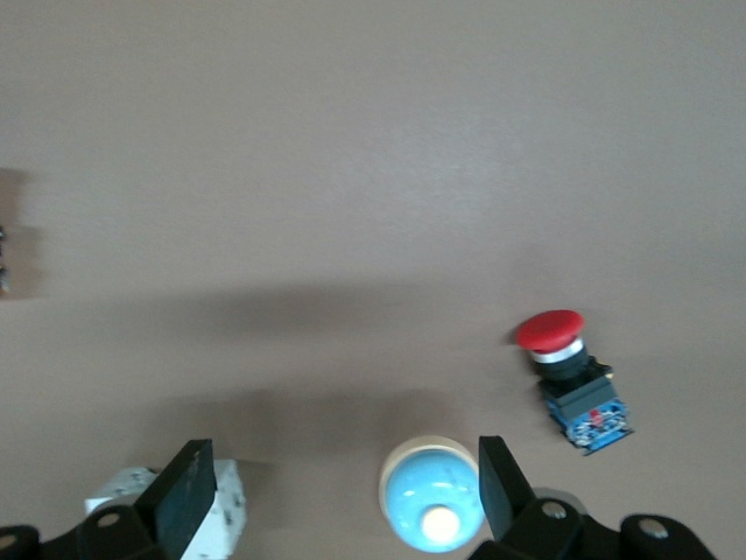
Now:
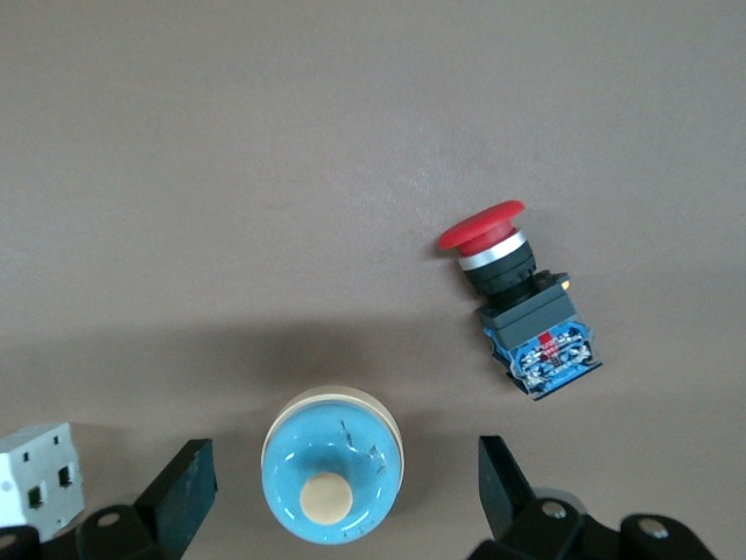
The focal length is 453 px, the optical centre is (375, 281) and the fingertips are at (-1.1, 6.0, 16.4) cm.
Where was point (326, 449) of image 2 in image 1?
[437, 489]
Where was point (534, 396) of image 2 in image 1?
[583, 452]
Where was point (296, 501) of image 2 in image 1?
[416, 524]
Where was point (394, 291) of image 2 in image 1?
[477, 367]
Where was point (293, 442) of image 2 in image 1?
[410, 483]
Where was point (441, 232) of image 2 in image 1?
[514, 327]
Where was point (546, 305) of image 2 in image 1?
[595, 390]
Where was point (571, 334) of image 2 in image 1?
[613, 410]
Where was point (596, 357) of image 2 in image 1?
[629, 426]
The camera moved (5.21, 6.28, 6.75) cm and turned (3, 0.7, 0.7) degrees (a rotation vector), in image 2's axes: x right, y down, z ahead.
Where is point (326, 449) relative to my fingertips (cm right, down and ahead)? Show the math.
Match in image 1: (437, 489)
Lens distortion: small
Corrected for the turn = (437, 489) rotated by (-3, -0.7, -0.7) degrees = (436, 517)
Disparity in x = 436 - 326 = 110 px
Pixels from centre = 436 - 375 = 61 px
Depth = (focal length · move right - pixels from centre · move ahead) / disparity = (453 · 5.21 - 61 · 6.75) / 110 = (2360.13 - 411.75) / 110 = 1948.38 / 110 = 17.7 cm
Right of the camera = (x - centre x) · depth / focal length = (326 - 375) · 17.7 / 453 = -1.9 cm
Down from the camera = (y - centre y) · depth / focal length = (449 - 281) · 17.7 / 453 = 6.6 cm
Offset = (right, down, depth) - fingertips = (-1.9, 6.6, 17.7) - (-1.1, 6.0, 16.4) = (-0.8, 0.6, 1.3) cm
Between the fingers? maybe
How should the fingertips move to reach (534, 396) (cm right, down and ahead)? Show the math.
Match in image 1: (583, 452)
Lens distortion: small
Corrected for the turn = (583, 452) rotated by (-3, -0.7, -0.7) degrees = (583, 476)
Disparity in y = 476 - 396 = 80 px
Pixels from centre = 476 - 281 = 195 px
Depth = (focal length · move down - pixels from centre · move ahead) / disparity = (453 · 6.28 - 195 · 6.75) / 80 = (2844.84 - 1316.25) / 80 = 1528.59 / 80 = 19.1 cm
Right of the camera = (x - centre x) · depth / focal length = (534 - 375) · 19.1 / 453 = 6.7 cm
Down from the camera = (y - centre y) · depth / focal length = (396 - 281) · 19.1 / 453 = 4.8 cm
Offset = (right, down, depth) - fingertips = (6.7, 4.8, 19.1) - (-1.1, 6.0, 16.4) = (7.8, -1.2, 2.7) cm
Between the fingers? no
